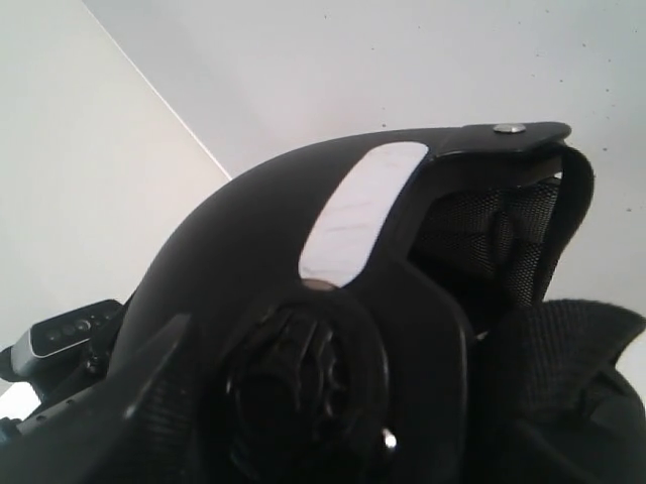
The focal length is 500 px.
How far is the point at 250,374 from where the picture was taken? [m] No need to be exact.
0.08
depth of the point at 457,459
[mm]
66
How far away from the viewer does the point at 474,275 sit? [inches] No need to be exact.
7
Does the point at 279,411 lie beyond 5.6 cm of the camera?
Yes.
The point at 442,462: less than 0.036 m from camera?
No.
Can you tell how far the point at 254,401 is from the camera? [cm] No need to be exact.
8
